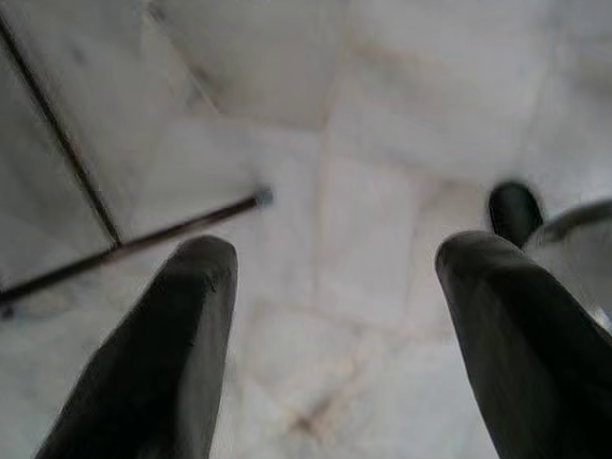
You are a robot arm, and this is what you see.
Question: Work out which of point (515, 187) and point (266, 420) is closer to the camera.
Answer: Point (515, 187)

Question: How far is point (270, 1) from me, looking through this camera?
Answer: About 60.4 cm

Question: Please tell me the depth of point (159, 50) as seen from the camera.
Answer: About 66.6 cm

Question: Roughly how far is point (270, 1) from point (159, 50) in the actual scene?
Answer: About 19.1 cm

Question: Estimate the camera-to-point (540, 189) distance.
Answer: About 57.6 cm

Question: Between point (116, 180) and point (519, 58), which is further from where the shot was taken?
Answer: Point (116, 180)

